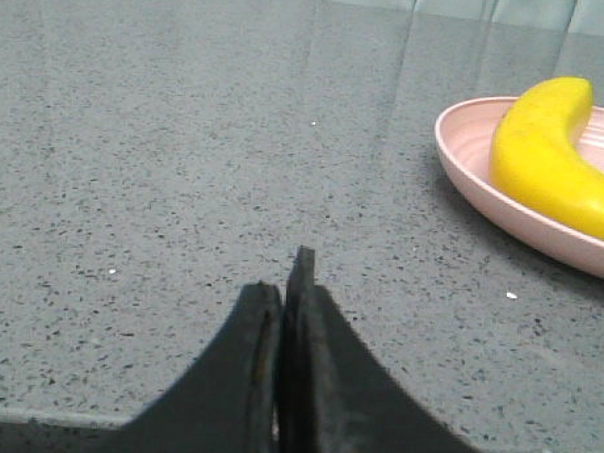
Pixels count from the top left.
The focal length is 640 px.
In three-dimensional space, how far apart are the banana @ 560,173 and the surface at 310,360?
Roughly 224 mm.

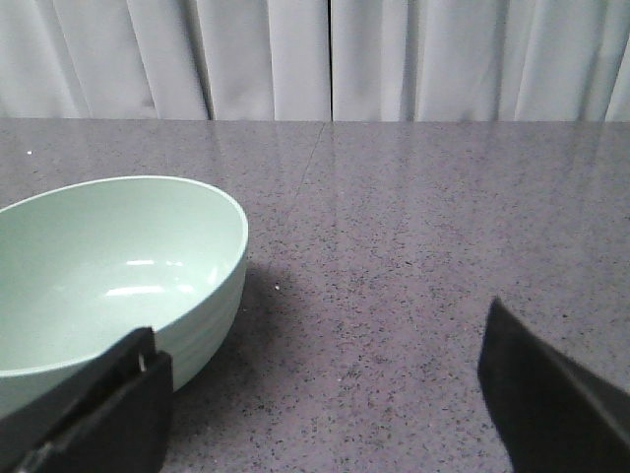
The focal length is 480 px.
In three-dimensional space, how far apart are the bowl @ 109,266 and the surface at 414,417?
Roughly 257 mm.

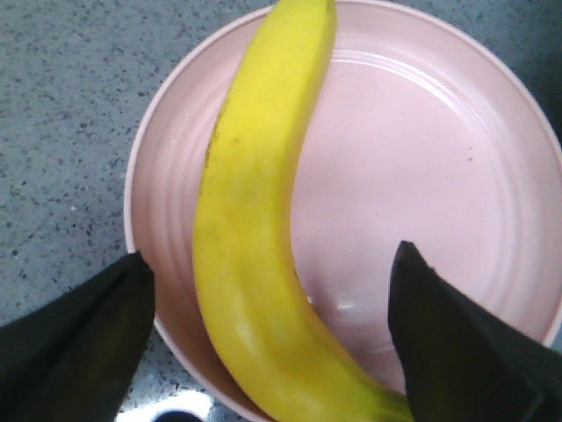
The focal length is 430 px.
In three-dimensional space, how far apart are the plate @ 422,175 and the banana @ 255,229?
Roughly 99 mm.

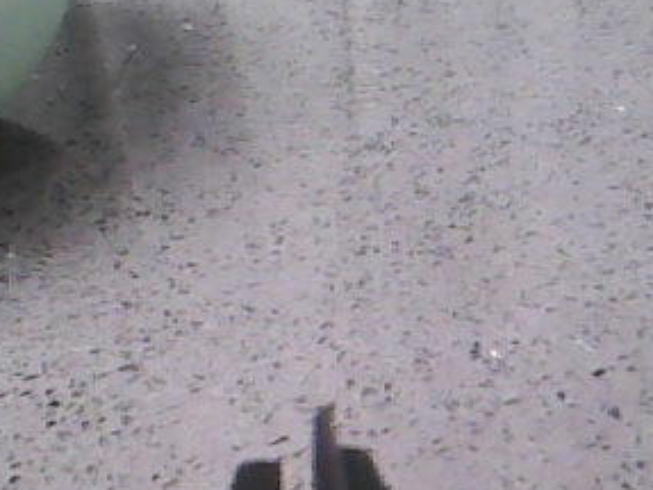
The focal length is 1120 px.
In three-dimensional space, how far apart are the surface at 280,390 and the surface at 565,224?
Roughly 81 mm.

